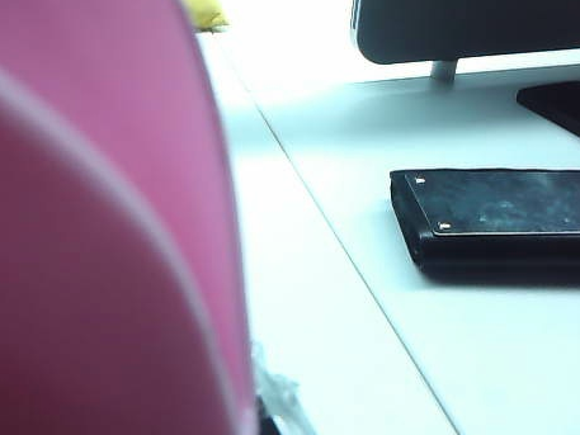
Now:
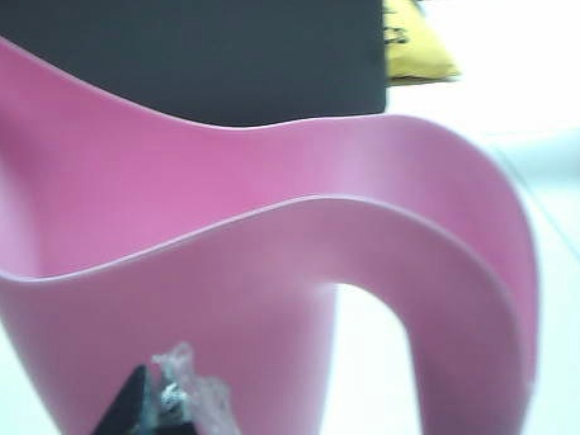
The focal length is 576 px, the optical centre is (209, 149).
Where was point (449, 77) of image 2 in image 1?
[217, 27]
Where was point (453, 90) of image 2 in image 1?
[221, 41]
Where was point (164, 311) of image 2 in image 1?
out of view
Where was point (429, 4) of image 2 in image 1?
out of view
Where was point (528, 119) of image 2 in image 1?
[291, 73]
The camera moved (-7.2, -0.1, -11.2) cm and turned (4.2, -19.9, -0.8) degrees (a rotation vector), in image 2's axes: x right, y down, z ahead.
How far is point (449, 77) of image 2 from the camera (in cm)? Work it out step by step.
Match in image 1: (217, 27)
Lens distortion: small
With the camera's turn undone = (217, 27) rotated by (-4.2, 19.9, 0.8) degrees = (427, 66)
Shift in x = 427 - 449 = -22 px
Pixels from centre = 427 - 209 = 218 px
Depth = (focal length · move right - pixels from centre · move ahead) / shift = (576 · (-7.2) - 218 · (-11.2)) / (-22) = (-4147.2 - (-2441.6)) / (-22) = -1705.6 / (-22) = 77.5 cm
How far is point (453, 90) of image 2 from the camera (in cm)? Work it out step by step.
Match in image 1: (221, 41)
Lens distortion: small
With the camera's turn undone = (221, 41) rotated by (-4.2, 19.9, 0.8) degrees = (431, 80)
Shift in x = 431 - 453 = -22 px
Pixels from centre = 431 - 209 = 222 px
Depth = (focal length · move right - pixels from centre · move ahead) / shift = (576 · (-7.2) - 222 · (-11.2)) / (-22) = (-4147.2 - (-2486.4)) / (-22) = -1660.8 / (-22) = 75.5 cm
